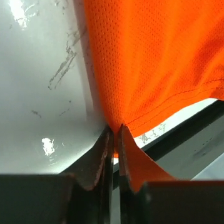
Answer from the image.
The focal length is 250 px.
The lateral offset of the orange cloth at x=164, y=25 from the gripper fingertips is 0.024m right.
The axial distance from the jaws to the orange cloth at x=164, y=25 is 0.023m.
